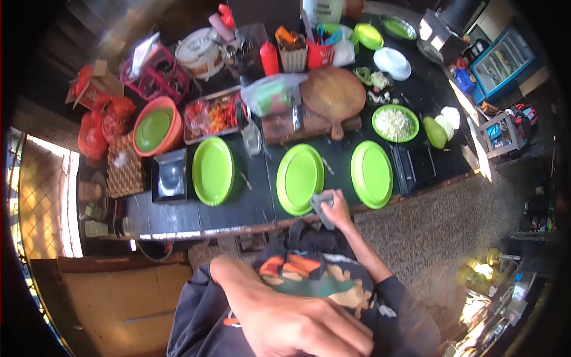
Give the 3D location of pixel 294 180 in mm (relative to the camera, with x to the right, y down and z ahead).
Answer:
(24, 11, 616)

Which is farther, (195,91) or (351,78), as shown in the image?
(195,91)

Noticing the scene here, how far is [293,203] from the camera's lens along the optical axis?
60.5 cm

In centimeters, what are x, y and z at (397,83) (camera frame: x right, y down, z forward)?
(52.8, -45.3, 67.4)

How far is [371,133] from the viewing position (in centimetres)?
65.0

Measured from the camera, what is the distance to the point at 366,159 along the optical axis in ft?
1.965

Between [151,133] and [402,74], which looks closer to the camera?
[151,133]

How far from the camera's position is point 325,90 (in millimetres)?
636

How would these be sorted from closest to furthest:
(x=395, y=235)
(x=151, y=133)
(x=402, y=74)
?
(x=151, y=133), (x=402, y=74), (x=395, y=235)

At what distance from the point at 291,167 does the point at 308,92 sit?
30.1cm

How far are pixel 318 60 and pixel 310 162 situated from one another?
43.3 centimetres

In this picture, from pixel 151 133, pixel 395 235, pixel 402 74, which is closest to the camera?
pixel 151 133

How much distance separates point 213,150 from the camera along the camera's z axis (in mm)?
616

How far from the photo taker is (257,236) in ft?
4.360

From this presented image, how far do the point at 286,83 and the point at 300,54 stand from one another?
0.154 metres

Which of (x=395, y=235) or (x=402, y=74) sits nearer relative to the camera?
(x=402, y=74)

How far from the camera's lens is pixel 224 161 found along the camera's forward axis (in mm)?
609

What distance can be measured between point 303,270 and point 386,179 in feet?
1.480

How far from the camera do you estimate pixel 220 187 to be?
598mm

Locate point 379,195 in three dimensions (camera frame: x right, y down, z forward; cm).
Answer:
(32.7, 6.6, 58.6)

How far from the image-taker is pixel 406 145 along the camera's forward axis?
58.2 centimetres

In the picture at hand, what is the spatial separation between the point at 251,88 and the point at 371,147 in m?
0.471

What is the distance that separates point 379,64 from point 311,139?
1.817 feet
